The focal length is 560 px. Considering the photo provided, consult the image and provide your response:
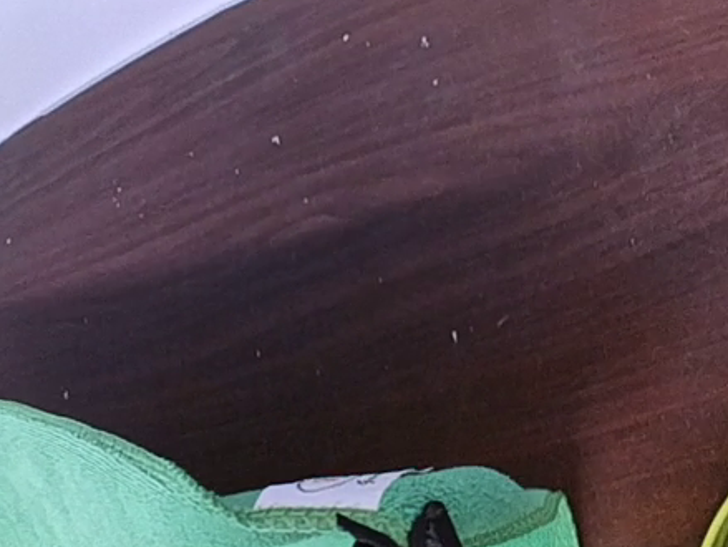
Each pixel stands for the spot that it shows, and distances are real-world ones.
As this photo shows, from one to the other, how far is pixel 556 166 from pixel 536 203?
0.90 inches

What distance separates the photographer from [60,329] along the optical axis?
14.44 inches

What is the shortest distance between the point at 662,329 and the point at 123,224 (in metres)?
0.34

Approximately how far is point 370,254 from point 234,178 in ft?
0.37

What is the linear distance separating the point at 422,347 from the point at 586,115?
0.487 ft

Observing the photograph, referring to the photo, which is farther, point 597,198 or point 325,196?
point 325,196

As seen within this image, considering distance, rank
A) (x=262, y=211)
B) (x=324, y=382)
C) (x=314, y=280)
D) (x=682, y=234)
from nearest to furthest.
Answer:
(x=682, y=234) < (x=324, y=382) < (x=314, y=280) < (x=262, y=211)

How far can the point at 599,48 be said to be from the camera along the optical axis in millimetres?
282

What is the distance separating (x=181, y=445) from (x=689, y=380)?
0.26 m

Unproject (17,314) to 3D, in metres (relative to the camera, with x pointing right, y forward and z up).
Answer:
(-0.278, 0.393, -0.038)

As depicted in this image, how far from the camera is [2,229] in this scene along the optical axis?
44.4cm

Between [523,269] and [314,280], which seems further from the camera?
[314,280]

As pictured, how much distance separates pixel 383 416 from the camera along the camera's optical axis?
0.26 m

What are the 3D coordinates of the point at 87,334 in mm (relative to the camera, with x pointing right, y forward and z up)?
(-189, 353, -44)

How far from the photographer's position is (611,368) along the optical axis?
0.751ft

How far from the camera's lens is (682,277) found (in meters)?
0.23

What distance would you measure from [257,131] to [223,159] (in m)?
0.03

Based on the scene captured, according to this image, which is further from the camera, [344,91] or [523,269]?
[344,91]

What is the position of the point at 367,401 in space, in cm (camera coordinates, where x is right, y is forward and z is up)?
(0.1, 26.7, -6.2)

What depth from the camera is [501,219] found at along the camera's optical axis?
10.72 inches

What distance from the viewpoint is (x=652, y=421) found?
0.21 meters

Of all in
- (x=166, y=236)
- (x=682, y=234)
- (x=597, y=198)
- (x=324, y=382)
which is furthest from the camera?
(x=166, y=236)

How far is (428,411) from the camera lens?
254 millimetres
